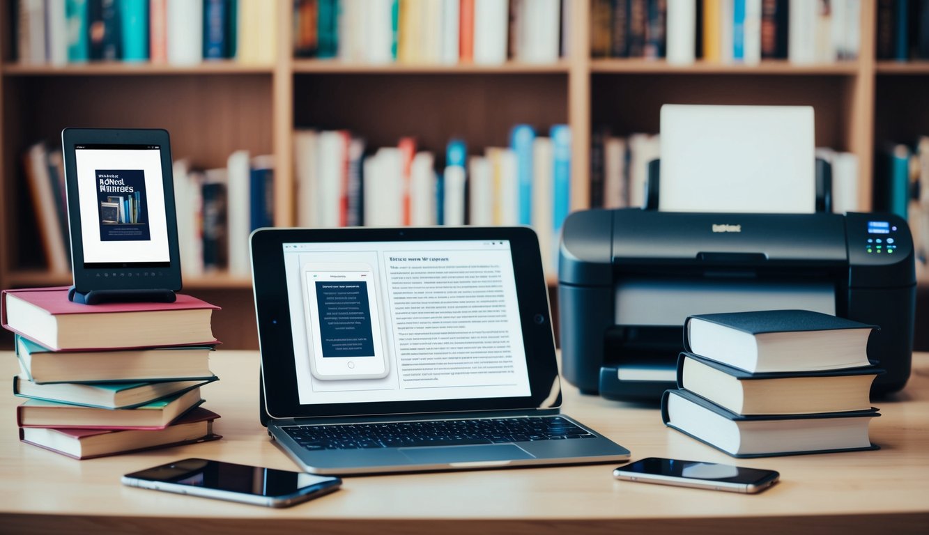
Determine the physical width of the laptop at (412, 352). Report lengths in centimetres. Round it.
21 centimetres

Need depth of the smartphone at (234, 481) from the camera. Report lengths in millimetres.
1030 millimetres

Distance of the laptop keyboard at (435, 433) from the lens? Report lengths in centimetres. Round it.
115 centimetres

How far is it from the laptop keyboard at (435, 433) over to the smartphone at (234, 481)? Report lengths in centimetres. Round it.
18 centimetres

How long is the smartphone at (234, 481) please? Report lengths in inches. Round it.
6 inches

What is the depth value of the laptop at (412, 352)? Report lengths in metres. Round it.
1.22 metres

